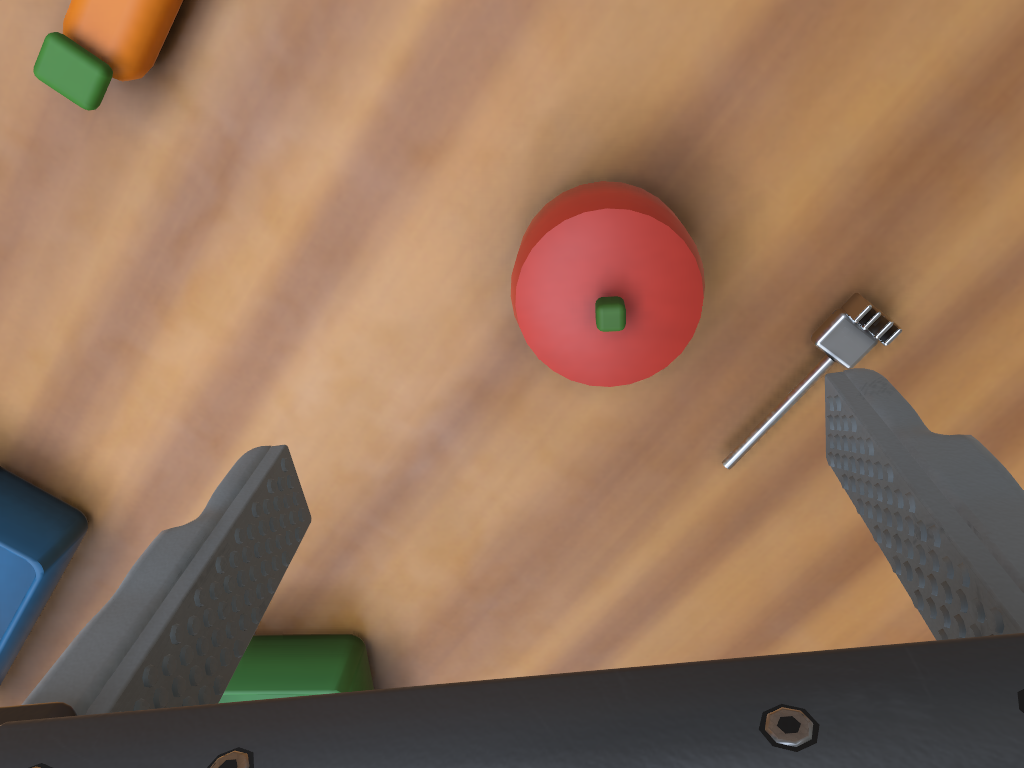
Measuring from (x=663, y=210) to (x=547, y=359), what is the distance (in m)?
0.080

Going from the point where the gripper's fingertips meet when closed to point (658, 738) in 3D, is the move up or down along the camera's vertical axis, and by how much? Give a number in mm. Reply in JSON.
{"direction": "down", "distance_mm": 16}

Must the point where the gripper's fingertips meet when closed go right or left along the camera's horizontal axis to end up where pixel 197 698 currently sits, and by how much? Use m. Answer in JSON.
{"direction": "left", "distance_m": 0.057}

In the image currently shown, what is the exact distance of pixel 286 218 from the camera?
388 millimetres

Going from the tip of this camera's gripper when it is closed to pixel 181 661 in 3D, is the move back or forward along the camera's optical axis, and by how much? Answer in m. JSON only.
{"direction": "back", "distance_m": 0.046}

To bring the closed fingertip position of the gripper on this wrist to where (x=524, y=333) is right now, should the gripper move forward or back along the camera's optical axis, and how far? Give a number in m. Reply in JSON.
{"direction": "forward", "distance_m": 0.177}

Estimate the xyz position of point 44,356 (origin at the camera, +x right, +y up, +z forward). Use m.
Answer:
(-0.257, 0.015, 0.429)

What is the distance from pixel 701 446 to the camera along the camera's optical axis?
0.427 m

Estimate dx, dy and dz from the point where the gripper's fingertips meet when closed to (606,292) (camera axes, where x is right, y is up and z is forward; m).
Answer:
(0.031, 0.052, 0.159)

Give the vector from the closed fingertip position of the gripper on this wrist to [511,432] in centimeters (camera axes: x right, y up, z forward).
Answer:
(-0.9, -1.3, 26.7)

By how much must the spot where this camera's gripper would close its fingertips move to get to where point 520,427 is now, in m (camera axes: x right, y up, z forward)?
(-0.004, -0.010, 0.265)

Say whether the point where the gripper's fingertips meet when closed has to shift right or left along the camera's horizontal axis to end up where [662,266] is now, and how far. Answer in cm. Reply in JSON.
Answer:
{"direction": "right", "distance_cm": 5.3}

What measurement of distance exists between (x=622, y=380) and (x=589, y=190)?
0.085m

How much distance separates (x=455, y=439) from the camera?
435 mm

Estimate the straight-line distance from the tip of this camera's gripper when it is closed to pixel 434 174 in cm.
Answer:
24.4

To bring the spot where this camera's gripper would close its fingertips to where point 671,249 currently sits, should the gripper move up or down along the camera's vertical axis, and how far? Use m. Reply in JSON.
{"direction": "up", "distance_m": 0.069}

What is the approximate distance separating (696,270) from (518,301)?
2.98 inches

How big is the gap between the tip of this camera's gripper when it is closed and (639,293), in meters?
0.173

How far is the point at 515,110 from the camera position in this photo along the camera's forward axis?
36.0 centimetres

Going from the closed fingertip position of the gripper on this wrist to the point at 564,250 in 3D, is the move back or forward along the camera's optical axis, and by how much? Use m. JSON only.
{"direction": "forward", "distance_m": 0.156}
